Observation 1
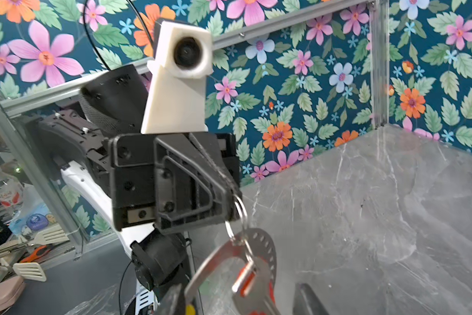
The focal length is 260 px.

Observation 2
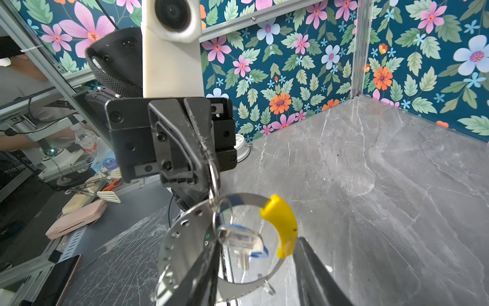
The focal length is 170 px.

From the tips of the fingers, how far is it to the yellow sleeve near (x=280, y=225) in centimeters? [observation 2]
Estimated at 2.3 centimetres.
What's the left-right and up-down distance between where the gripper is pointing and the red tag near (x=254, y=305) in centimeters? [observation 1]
Slide 0.9 centimetres right and 3.5 centimetres down.
